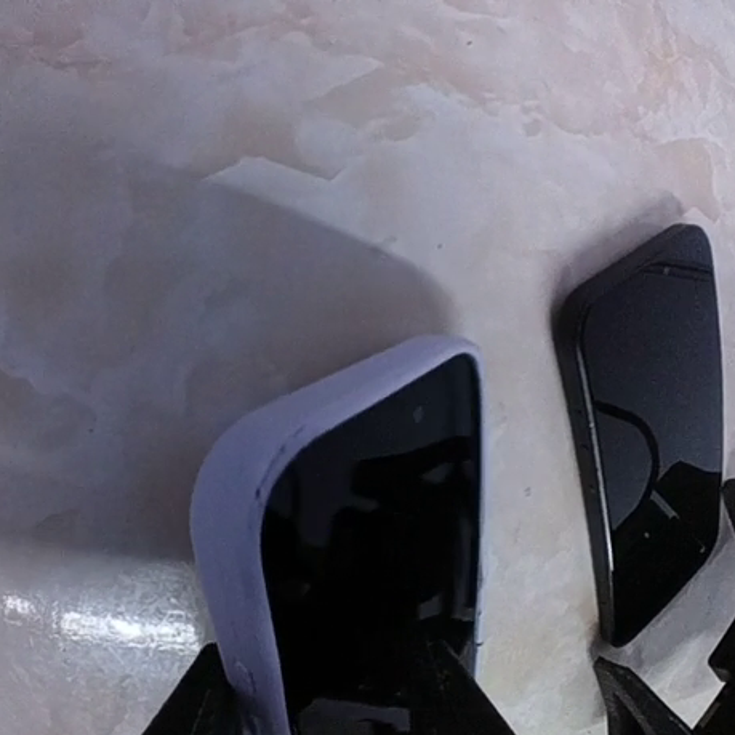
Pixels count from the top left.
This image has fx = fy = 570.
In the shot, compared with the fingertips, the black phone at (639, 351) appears higher.
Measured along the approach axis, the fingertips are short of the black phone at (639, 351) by 6.7 cm.
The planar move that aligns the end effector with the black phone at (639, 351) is 8.8 cm right and 3.4 cm up.
